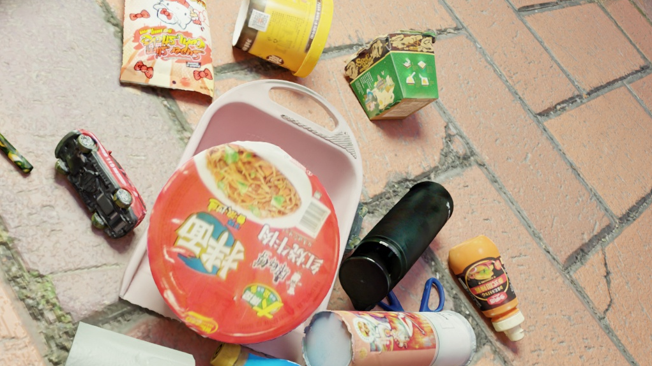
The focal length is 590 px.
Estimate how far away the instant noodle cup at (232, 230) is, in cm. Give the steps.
Endpoints: (244, 141), (244, 344)
True size ≈ 20.2 cm
Apparent size = 344 - 141 = 203 px
Depth = focal length * true size / apparent size = 590 * 20.2 / 203 = 58.7 cm
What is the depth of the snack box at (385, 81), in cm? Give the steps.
Endpoints: (344, 75), (436, 75)
True size ≈ 14.3 cm
Apparent size = 436 - 344 = 92 px
Depth = focal length * true size / apparent size = 590 * 14.3 / 92 = 91.7 cm
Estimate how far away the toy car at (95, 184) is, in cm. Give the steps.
Endpoints: (67, 133), (131, 231)
True size ≈ 12.1 cm
Apparent size = sqrt((131 - 67)^2 + (231 - 133)^2) = 117 px
Depth = focal length * true size / apparent size = 590 * 12.1 / 117 = 61.0 cm
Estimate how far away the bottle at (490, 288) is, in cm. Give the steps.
Endpoints: (471, 238), (511, 341)
True size ≈ 15.2 cm
Apparent size = sqrt((511 - 471)^2 + (341 - 238)^2) = 110 px
Depth = focal length * true size / apparent size = 590 * 15.2 / 110 = 81.5 cm
